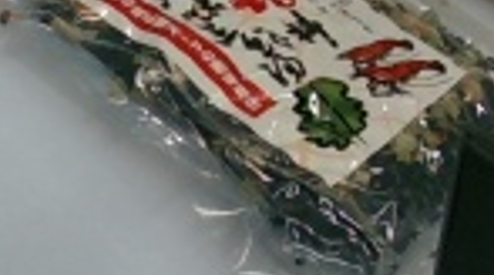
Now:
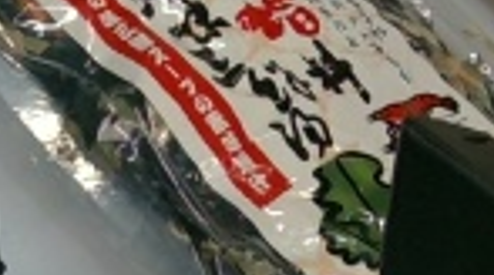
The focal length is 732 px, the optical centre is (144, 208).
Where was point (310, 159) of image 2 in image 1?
[289, 84]
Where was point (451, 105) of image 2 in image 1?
[408, 45]
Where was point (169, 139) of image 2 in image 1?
[185, 79]
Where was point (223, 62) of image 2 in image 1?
[222, 30]
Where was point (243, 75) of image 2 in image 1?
[237, 37]
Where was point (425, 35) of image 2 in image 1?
out of view
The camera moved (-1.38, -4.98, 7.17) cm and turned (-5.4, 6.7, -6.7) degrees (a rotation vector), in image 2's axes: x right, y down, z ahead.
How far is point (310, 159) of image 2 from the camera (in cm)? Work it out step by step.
Same point in image 1: (289, 84)
Lens distortion: small
Without the rotation = (289, 84) rotated by (5.4, -6.7, 6.7) degrees = (221, 28)
Disparity in y = 28 - 159 = -131 px
Pixels from centre = 28 - 208 = -180 px
Depth = (focal length * move down - pixels from centre * move ahead) / disparity = (732 * (-4.98) - (-180) * 7.17) / (-131) = (-3645.36 - (-1290.6)) / (-131) = -2354.76 / (-131) = 18.0 cm
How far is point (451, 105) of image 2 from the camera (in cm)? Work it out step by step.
Same point in image 1: (408, 45)
Lens distortion: small
Without the rotation = (408, 45) rotated by (5.4, -6.7, 6.7) degrees = (341, 5)
Disparity in x = 341 - 451 = -110 px
Pixels from centre = 341 - 144 = 197 px
Depth = (focal length * move right - pixels from centre * move ahead) / disparity = (732 * (-1.38) - 197 * 7.17) / (-110) = (-1010.16 - 1412.49) / (-110) = -2422.65 / (-110) = 22.0 cm
